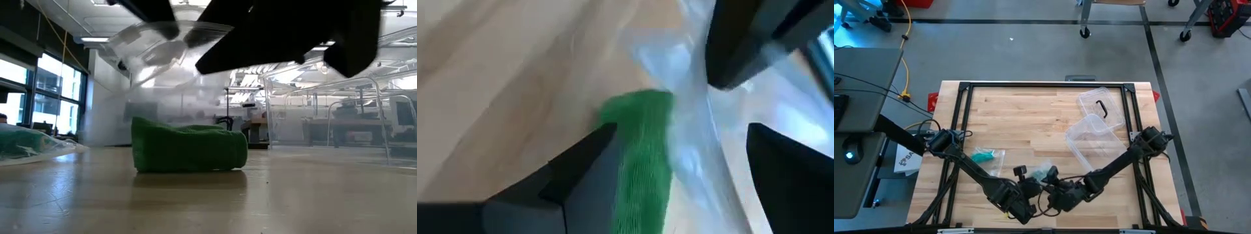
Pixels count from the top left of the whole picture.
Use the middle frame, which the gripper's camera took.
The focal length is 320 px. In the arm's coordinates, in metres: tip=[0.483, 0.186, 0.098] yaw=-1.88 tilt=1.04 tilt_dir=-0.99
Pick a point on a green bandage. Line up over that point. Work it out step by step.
Green bandage: pixel (641, 161)
Spot straight below the gripper: (533, 162)
Error right in the picture ≈ 0.044 m
Error up in the picture ≈ 0.001 m
Picture right, in the arm's axes = (cos(yaw), sin(yaw)) = (cos(-1.88), sin(-1.88)) = (-0.304, -0.953)
Picture up, in the arm's axes = (-sin(yaw), cos(yaw)) = (0.953, -0.304)
Move = error right × picture right + error up × picture up = 0.044 × (-0.304, -0.953) + 0.001 × (0.953, -0.304) = (-0.012, -0.042) m
Goal = tip + move = (0.483, 0.186) + (-0.012, -0.042) = (0.471, 0.144) m
Distance to move = √((-0.012)² + (-0.042)²) = 0.044 m
Lined up already (within 0.02 m)? 0.044 ≥ 0.02, so no
